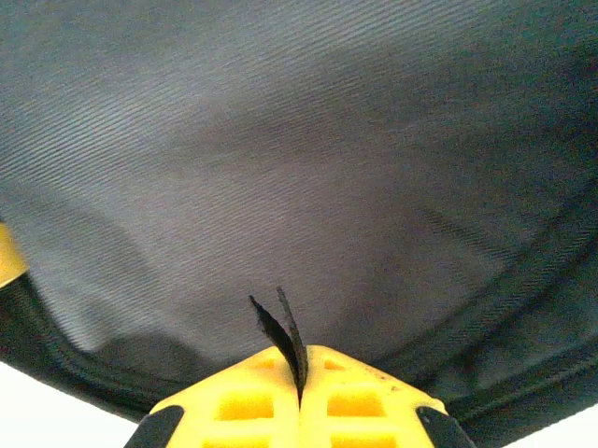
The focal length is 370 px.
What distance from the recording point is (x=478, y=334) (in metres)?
0.114

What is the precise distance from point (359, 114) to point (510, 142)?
0.048 meters

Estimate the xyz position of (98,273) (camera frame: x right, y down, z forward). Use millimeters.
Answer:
(-68, 16, 124)

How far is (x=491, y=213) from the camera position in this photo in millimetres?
119

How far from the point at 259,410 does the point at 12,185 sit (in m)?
0.109

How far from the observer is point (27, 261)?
126 mm

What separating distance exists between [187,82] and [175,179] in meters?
0.030

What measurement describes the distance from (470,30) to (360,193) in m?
0.054

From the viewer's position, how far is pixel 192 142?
4.38 inches

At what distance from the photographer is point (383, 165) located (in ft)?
0.382

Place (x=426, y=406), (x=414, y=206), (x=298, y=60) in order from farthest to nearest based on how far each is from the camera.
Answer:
(x=414, y=206) → (x=298, y=60) → (x=426, y=406)

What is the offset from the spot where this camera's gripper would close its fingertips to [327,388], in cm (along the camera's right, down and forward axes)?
(0.5, -0.4, -2.3)

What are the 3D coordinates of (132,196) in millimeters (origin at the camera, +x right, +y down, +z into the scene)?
(-53, -10, 117)

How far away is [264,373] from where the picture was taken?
0.249 feet

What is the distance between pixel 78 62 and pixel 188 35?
34mm

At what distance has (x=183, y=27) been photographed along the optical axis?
0.334 feet

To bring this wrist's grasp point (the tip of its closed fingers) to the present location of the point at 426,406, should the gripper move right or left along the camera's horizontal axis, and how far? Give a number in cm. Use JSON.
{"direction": "right", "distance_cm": 2.1}

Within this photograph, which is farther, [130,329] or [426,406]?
[130,329]

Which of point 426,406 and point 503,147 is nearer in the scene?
point 426,406

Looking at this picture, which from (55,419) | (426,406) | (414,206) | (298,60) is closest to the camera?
(426,406)

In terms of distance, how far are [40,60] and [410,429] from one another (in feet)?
0.438

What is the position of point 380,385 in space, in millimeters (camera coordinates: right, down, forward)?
(16, 30, 70)

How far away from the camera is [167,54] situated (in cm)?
10.4

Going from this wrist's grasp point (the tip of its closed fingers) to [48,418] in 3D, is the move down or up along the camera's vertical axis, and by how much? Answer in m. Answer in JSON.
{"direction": "down", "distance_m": 0.091}

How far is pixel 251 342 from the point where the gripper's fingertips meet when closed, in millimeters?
40

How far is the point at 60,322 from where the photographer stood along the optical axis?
128mm

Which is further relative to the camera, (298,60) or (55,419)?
(55,419)
